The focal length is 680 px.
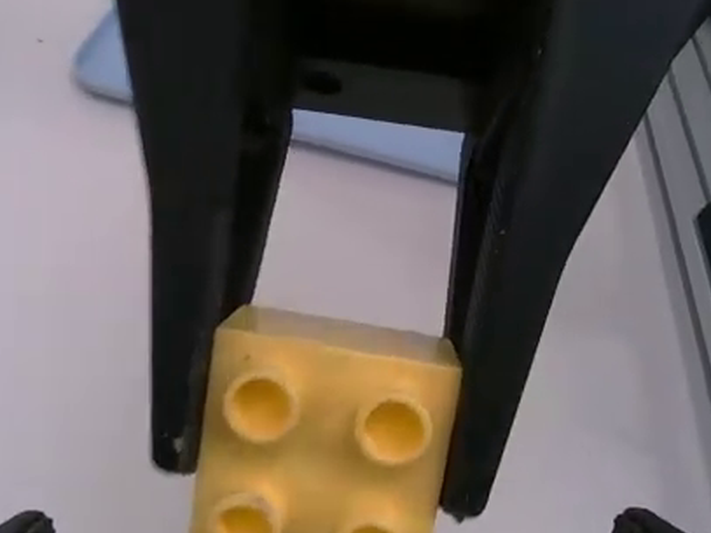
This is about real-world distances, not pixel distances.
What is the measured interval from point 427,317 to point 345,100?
0.315m

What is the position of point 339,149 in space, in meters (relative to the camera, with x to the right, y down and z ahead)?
(-0.012, -0.088, 0.523)

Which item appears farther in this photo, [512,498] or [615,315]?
[615,315]

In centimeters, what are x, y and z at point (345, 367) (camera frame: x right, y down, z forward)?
(-0.1, 1.2, 8.3)

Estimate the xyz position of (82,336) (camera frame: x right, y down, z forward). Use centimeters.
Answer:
(-15.3, 3.9, 37.6)

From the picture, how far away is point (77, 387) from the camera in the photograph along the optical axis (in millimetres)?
354

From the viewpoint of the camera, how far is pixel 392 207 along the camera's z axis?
1.637 feet

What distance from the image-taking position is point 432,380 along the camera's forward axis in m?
0.083

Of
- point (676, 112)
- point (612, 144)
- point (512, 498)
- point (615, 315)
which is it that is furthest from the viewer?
point (676, 112)

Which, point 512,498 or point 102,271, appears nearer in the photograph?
point 512,498

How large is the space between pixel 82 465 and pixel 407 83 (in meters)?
0.282

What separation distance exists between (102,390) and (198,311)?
1.002 feet

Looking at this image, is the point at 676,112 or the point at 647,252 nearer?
the point at 647,252

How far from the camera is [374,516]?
0.267 ft

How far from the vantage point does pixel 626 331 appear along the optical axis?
1.537 feet

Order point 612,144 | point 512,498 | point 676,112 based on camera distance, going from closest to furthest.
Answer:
point 612,144, point 512,498, point 676,112

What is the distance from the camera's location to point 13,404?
0.341 m

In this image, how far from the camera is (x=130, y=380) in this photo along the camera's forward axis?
0.364 meters

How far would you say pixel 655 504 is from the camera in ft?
1.254

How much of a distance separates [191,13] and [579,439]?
1.245 ft

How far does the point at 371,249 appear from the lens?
0.467 m

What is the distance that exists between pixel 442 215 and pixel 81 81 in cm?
28.8

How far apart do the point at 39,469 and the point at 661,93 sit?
0.604m
